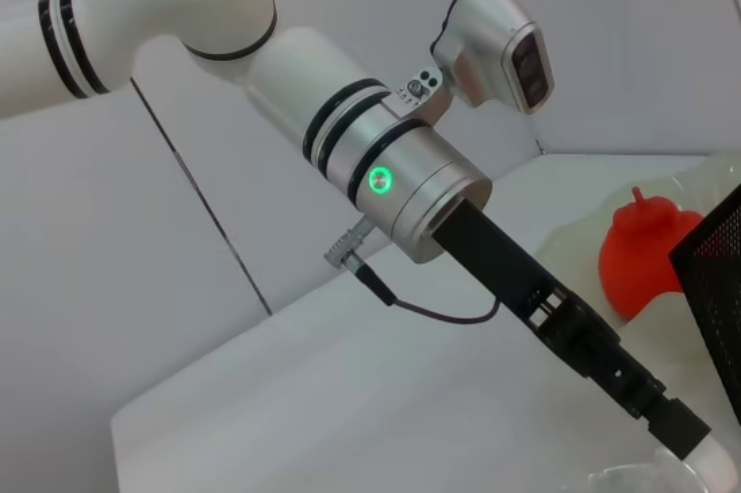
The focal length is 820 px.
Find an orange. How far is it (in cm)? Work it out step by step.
Pixel: (648, 257)
Edge pixels: (624, 318), (666, 198)
Span in pixels = √((666 - 624)² + (318 - 198)²) = 127 px
True span ≈ 8.4 cm
Distance = focal length × true span / span in pixels = 820 × 8.4 / 127 = 54.2 cm
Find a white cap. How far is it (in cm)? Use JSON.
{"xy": [706, 463], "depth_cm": 35.1}
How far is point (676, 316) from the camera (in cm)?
50.5
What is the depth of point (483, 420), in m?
0.53
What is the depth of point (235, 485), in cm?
59.8
